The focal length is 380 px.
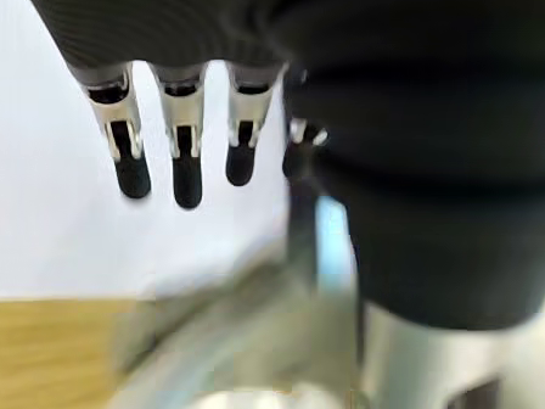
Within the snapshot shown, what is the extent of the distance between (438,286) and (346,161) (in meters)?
0.03

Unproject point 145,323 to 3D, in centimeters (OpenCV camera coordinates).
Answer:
(-5.9, 5.6, 17.2)

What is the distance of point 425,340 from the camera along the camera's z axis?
0.184 feet

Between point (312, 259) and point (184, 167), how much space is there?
72 mm

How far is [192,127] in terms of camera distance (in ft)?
0.56

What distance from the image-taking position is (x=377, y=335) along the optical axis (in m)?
0.06

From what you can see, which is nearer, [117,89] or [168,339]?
[117,89]

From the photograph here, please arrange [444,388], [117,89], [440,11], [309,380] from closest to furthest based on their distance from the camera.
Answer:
[440,11], [444,388], [117,89], [309,380]

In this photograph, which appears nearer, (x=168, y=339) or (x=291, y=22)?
(x=291, y=22)

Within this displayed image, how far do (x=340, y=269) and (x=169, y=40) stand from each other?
12.2cm

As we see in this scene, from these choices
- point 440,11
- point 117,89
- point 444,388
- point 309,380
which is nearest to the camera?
point 440,11

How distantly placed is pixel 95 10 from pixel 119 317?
140 millimetres

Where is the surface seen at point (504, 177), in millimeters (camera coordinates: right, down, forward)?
(29, -3, 51)

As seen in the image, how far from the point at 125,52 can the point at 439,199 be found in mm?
69

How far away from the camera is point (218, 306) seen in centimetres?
16.3

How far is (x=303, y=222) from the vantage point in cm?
18.8

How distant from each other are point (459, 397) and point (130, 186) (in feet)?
0.48

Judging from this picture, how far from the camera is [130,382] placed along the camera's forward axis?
146mm

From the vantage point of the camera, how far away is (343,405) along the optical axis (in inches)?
6.23

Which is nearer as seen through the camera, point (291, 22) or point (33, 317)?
point (291, 22)

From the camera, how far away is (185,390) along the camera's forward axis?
143 millimetres

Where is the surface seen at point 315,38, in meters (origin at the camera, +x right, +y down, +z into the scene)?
(0.005, -0.021, 0.052)

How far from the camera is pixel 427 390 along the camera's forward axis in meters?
0.06
